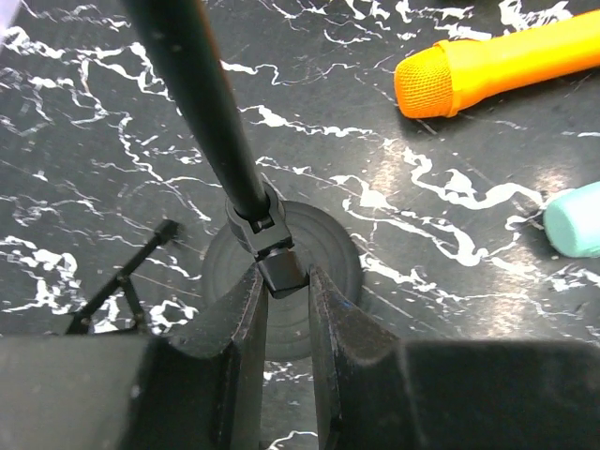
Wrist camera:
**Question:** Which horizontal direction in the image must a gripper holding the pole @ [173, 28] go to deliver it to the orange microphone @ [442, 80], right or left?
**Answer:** right

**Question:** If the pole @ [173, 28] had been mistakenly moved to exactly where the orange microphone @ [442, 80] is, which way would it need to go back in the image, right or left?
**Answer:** left

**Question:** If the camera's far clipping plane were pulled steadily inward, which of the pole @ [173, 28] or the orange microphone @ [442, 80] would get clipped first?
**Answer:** the orange microphone

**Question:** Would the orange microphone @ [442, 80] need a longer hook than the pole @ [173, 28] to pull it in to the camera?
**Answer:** yes

